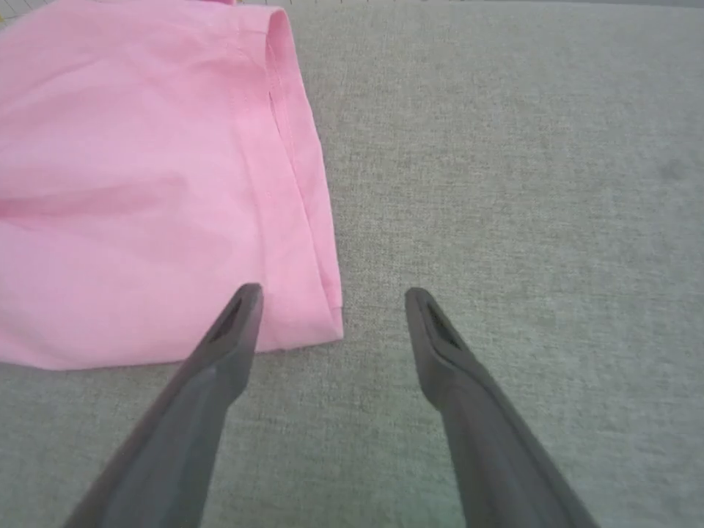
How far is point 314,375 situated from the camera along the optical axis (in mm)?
117

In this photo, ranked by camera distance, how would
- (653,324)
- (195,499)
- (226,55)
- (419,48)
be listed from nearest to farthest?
1. (195,499)
2. (653,324)
3. (226,55)
4. (419,48)

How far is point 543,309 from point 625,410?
0.115 ft

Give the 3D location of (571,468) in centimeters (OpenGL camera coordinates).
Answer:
(6.1, -5.7, -10.3)

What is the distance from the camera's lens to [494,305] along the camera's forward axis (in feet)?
0.412

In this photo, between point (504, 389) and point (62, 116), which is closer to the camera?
point (504, 389)

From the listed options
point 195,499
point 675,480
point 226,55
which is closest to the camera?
point 195,499

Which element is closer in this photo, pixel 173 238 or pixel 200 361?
pixel 200 361

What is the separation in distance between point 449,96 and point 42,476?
0.222 m

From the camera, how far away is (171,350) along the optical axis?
11.7 centimetres

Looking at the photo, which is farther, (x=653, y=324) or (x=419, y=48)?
(x=419, y=48)

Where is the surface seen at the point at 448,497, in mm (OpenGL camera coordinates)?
(26, -64, -101)

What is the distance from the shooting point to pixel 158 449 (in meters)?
0.057

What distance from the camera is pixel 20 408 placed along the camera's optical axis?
0.113 m

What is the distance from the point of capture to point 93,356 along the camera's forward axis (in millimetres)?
117

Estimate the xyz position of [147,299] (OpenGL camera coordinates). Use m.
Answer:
(-0.073, -0.013, -0.124)

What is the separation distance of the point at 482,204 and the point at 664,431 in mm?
89

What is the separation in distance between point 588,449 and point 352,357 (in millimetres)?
71

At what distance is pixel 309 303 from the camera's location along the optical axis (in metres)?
0.119

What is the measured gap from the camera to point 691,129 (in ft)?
0.539

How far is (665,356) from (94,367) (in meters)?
0.187

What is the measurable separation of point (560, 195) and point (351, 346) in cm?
10.0

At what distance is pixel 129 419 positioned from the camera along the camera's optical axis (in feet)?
0.367
